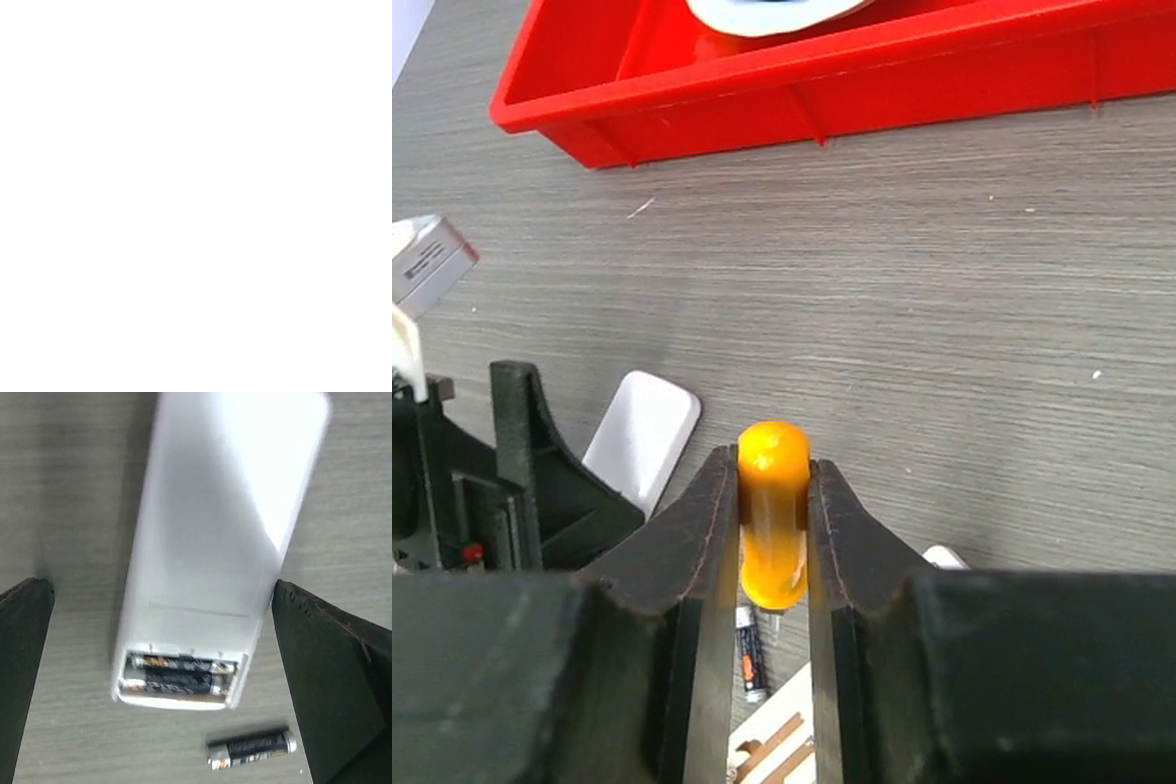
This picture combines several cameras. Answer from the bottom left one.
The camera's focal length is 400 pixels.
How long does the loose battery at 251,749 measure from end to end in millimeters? 43
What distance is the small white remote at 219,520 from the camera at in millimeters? 131
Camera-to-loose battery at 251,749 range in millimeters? 188
